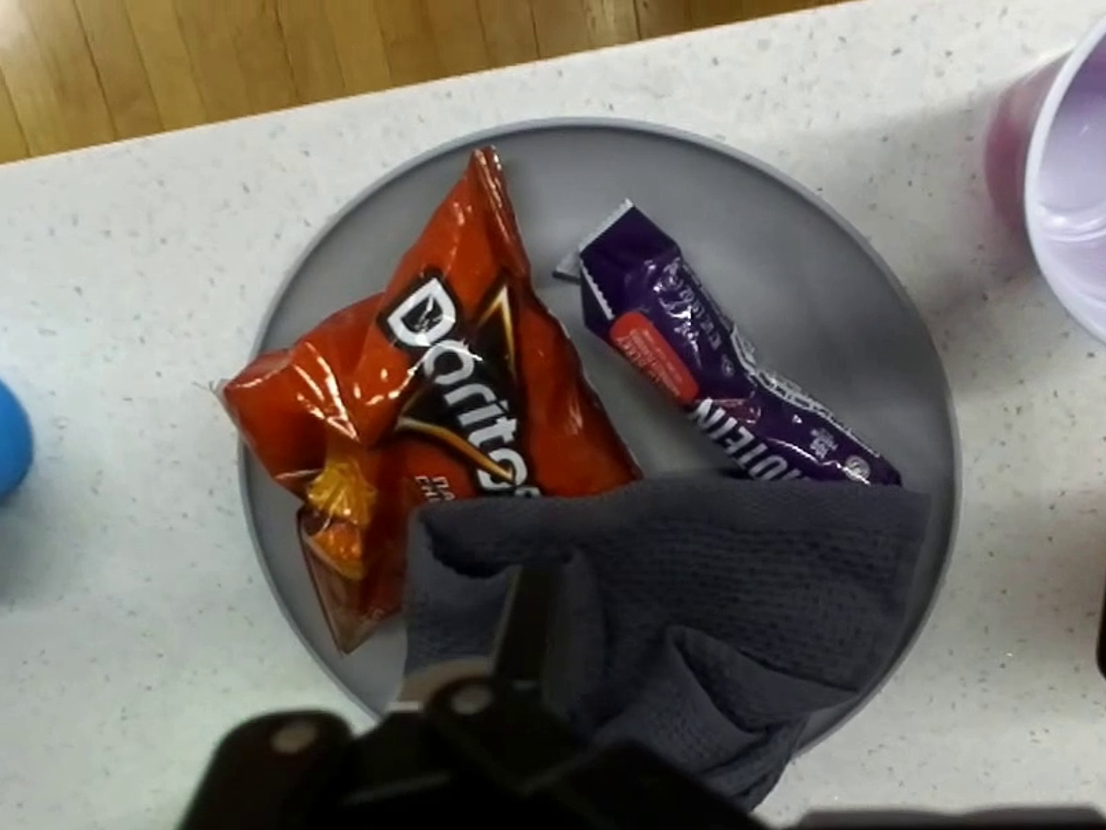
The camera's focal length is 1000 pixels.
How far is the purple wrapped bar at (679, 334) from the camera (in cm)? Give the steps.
True size ≈ 11.2 cm
Opposite edges: (588, 241), (823, 480)
Apparent size = √((823 − 588)² + (480 − 241)²) = 335 px
Depth = focal length × true size ÷ apparent size = 1000 × 11.2 ÷ 335 = 33.4 cm
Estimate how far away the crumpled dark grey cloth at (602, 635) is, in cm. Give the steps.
True size ≈ 16.6 cm
Opposite edges: (408, 625), (903, 651)
Apparent size = √((903 − 408)² + (651 − 625)²) = 496 px
Depth = focal length × true size ÷ apparent size = 1000 × 16.6 ÷ 496 = 33.5 cm
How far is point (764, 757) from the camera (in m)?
0.353
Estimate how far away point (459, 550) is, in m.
0.323
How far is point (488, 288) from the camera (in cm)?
30.8
